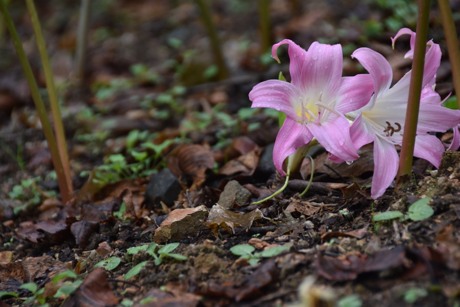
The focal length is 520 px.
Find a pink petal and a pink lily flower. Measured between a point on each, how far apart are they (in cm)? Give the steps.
Pink petal: at (383, 166), depth ≈ 34.9 cm
Pink lily flower: at (313, 101), depth ≈ 37.3 cm
Gap in the image plane ≈ 6.3 cm
Depth gap = 37.3 − 34.9 = 2.4 cm
Straight-line distance = √(gap in the image plane² + depth gap²) = √(6.3² + 2.4²) = 6.7 cm
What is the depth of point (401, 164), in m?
0.348
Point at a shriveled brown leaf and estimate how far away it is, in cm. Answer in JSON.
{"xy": [360, 263], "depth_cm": 29.9}
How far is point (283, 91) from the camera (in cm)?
36.2
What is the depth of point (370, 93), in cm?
36.0
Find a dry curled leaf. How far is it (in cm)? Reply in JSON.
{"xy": [230, 219], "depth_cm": 37.4}
